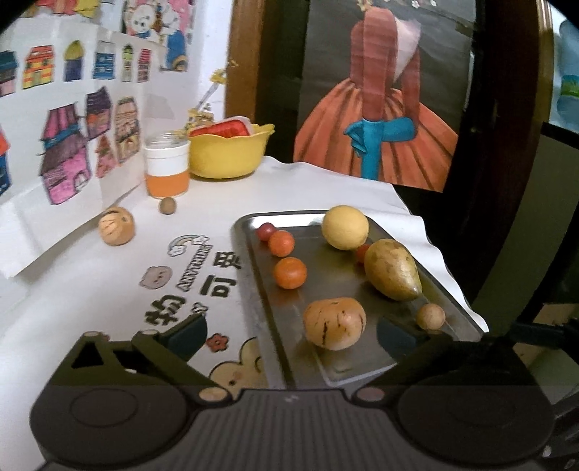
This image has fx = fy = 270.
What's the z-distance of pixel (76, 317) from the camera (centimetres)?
19.0 cm from the camera.
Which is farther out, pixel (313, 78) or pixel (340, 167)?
Pixel (340, 167) lies farther out.
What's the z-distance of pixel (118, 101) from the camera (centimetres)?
Pixel (118, 101) sits about 28.2 cm away.
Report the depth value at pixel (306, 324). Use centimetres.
Pixel (306, 324) sits about 19.8 cm away.
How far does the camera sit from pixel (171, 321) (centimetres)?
The depth is 21.4 cm.
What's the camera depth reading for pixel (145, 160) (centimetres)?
Roughly 40.4 cm.
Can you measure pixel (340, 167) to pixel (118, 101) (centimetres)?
Somewhere around 74.4 cm.
